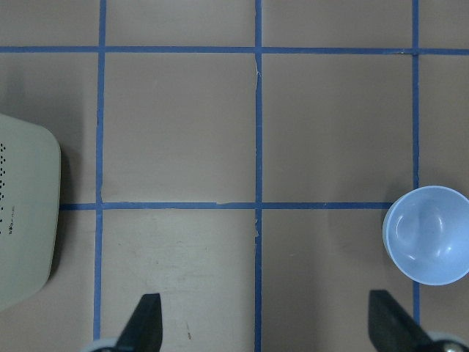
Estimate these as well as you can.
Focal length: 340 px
lateral move to align with the blue bowl at pixel (426, 226):
27.1 cm to the right
